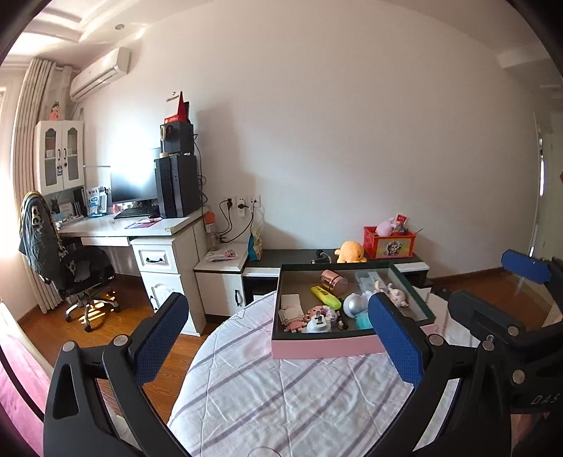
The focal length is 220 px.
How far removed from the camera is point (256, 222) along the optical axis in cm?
149.7

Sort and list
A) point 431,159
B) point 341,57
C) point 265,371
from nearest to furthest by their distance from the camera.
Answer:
1. point 265,371
2. point 341,57
3. point 431,159

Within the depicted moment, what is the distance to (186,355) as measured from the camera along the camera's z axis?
1.05 meters

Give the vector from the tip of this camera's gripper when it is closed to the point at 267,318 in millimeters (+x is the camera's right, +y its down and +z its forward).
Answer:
(-18, 138, 276)

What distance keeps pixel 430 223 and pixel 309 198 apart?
1030 mm

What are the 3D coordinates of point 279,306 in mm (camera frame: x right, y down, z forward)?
(7, 147, 405)

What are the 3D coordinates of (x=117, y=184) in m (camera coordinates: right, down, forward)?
(-1.242, -0.371, 1.334)

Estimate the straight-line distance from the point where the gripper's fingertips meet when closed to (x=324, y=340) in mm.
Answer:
216

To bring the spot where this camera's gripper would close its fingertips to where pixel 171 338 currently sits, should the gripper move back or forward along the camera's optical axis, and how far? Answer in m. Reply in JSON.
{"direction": "back", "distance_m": 0.048}

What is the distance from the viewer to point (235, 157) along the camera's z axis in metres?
1.40

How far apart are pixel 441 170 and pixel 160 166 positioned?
1.99 m

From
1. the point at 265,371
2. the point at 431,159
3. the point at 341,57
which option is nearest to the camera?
the point at 265,371

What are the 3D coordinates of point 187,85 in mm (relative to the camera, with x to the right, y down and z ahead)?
(-676, -1105, 1261)

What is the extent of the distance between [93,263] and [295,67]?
2.12m

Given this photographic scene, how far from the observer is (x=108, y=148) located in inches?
56.09

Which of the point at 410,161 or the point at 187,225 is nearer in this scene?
the point at 187,225

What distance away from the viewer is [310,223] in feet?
4.89

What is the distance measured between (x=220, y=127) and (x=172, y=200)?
0.61 meters

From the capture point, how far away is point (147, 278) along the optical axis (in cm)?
109.2

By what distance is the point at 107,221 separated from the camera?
1.28 metres

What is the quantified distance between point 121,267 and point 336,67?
2.62m

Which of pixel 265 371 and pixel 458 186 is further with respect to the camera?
pixel 458 186

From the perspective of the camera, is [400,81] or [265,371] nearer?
[265,371]

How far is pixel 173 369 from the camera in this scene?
3.056 ft

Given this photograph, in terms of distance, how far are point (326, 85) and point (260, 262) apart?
128.5 centimetres

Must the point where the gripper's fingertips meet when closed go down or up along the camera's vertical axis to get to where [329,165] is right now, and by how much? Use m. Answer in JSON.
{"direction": "up", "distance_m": 0.477}

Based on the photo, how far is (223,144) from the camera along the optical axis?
137.5 centimetres
